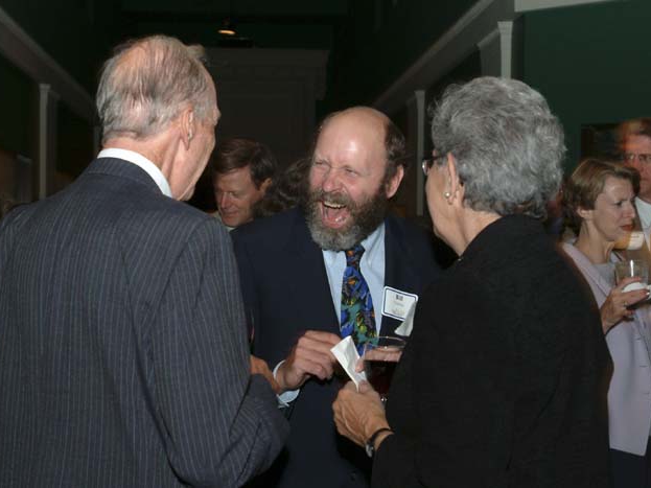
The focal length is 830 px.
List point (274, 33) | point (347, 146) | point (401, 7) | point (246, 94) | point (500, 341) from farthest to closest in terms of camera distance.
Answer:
point (274, 33) → point (246, 94) → point (401, 7) → point (347, 146) → point (500, 341)

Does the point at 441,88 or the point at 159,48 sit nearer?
the point at 159,48

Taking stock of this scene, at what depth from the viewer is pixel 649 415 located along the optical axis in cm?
333

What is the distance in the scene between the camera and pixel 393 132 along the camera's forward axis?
2.77 meters

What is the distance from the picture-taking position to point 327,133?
8.83ft

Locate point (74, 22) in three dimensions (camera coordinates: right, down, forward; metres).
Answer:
(-3.74, -3.31, 12.49)

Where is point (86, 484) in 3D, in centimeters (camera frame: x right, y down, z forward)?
(-42, 42, 148)

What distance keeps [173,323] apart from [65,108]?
1143 cm

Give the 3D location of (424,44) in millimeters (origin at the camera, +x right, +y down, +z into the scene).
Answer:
(1196, -2405, 10024)

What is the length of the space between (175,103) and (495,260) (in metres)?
0.68

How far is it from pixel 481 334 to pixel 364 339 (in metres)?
1.08

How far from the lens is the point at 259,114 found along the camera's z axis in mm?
14274

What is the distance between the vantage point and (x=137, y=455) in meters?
1.48

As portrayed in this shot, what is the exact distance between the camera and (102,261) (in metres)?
1.46

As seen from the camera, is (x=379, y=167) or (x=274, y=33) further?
(x=274, y=33)

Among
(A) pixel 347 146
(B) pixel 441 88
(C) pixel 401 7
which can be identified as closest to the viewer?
(A) pixel 347 146

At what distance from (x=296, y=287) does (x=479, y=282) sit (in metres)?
1.11

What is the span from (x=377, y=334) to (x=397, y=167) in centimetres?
62

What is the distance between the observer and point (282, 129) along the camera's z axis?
14331 mm

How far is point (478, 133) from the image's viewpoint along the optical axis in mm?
1616

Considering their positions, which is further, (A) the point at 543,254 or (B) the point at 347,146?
(B) the point at 347,146

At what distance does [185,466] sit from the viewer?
146 cm

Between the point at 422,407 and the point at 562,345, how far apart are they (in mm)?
276
